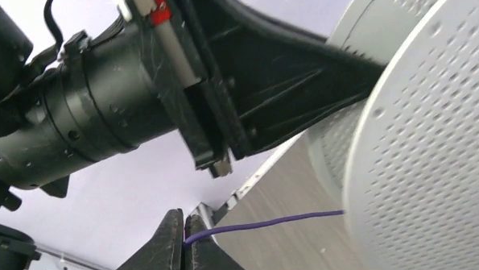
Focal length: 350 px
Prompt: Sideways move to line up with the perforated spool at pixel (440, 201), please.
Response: right 10.2 centimeters

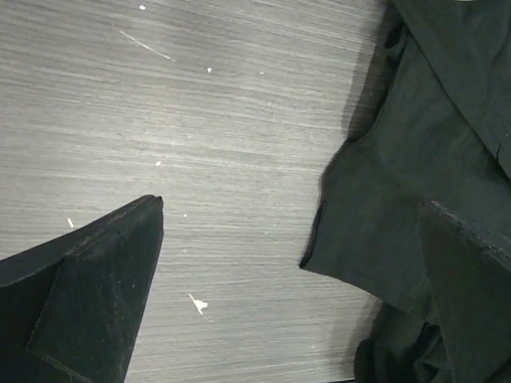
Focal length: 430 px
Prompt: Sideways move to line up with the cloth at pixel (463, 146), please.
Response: right 14.2 centimeters

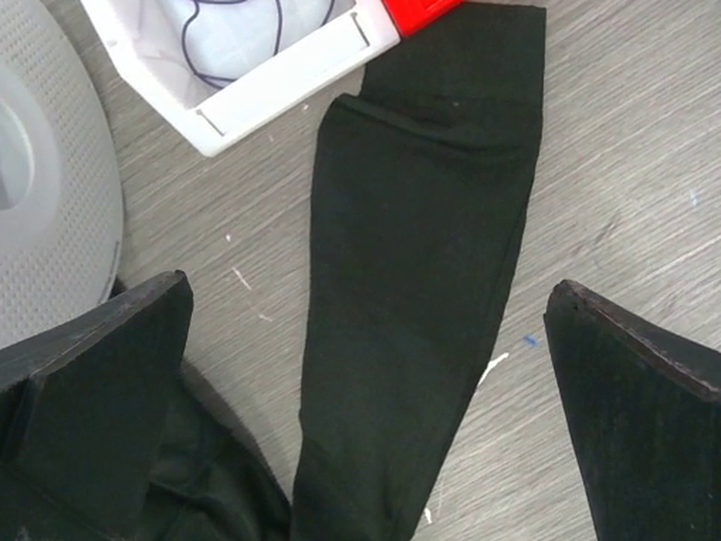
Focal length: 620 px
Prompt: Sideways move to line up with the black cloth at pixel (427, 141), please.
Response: right 3.1 centimeters

